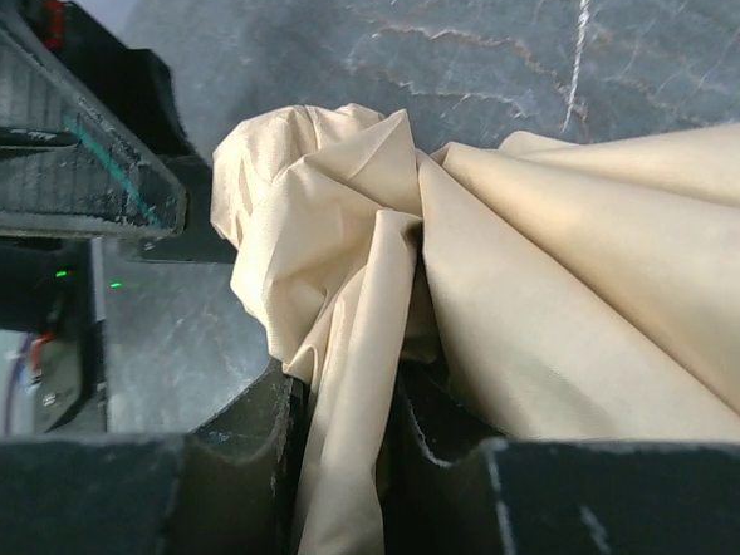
Which has the larger distance to the camera, the spot at x=190, y=369 or the spot at x=641, y=214?
The farther one is the spot at x=190, y=369.
distance camera the spot at x=491, y=264
About 10.6cm from the camera.
Is it more than 20cm from the camera to the spot at x=584, y=293?
no
The spot at x=317, y=186 — depth?
The camera is 11.1cm from the spot at x=317, y=186.
